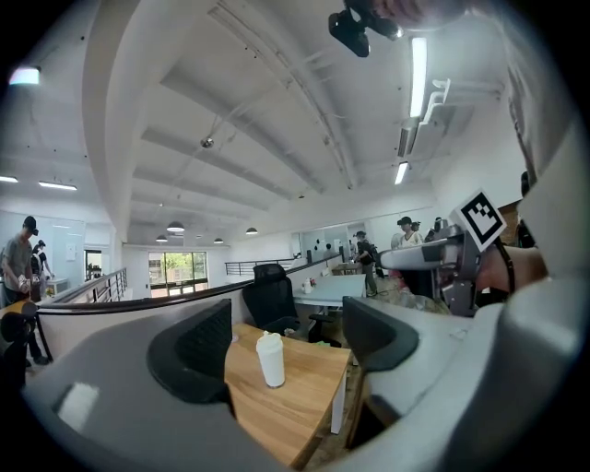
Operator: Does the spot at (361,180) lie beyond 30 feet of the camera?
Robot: no
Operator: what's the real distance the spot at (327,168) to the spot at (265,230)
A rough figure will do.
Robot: distance from the spot at (327,168) to the spot at (265,230) is roughly 13 feet
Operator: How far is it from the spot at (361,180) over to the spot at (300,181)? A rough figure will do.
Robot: The estimated distance from the spot at (300,181) to the spot at (361,180) is 8 feet.
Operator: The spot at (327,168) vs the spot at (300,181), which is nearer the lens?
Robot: For the spot at (327,168) versus the spot at (300,181), closer to the camera is the spot at (327,168).
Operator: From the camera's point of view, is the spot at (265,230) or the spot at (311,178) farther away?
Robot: Seen from the camera, of the spot at (311,178) and the spot at (265,230) the further one is the spot at (265,230).
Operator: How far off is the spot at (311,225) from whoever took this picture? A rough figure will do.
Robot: The distance between the lens and the spot at (311,225) is 19 feet.
